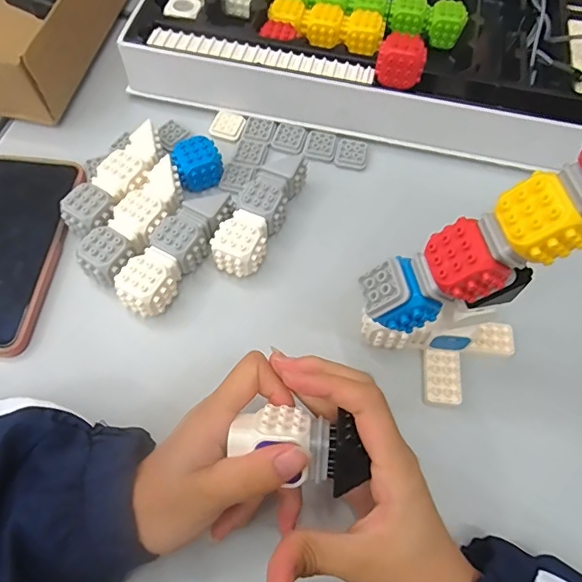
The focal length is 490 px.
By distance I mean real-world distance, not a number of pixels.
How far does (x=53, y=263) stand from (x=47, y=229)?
0.03 metres

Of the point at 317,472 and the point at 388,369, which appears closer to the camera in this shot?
the point at 317,472

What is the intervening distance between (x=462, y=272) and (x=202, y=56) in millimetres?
305

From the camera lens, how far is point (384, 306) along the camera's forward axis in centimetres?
26.0

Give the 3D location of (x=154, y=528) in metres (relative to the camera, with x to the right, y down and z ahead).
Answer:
(-0.069, 0.121, 0.249)

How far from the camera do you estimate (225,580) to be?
0.962 feet

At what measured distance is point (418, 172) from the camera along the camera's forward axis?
42.0 cm

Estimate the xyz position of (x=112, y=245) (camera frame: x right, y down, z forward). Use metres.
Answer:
(-0.128, -0.032, 0.350)

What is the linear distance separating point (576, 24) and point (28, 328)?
54.0 cm

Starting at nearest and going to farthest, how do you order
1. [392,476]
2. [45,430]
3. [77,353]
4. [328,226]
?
[392,476]
[45,430]
[77,353]
[328,226]

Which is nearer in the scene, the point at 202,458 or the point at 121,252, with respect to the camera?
the point at 202,458

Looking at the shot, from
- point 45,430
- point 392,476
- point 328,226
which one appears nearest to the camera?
point 392,476

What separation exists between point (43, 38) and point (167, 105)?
0.11 metres

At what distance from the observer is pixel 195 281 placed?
0.38 m

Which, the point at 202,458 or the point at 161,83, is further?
the point at 161,83

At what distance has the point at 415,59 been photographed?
1.247 ft

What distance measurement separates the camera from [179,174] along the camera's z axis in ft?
1.29

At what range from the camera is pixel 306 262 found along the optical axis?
1.288 ft

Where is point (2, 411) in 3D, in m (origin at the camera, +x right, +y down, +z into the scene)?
(-0.165, 0.069, 0.280)

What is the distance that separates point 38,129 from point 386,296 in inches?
14.95

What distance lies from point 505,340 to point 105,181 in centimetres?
32.7

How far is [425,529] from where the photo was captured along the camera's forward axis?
241mm

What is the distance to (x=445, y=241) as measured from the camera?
0.25m
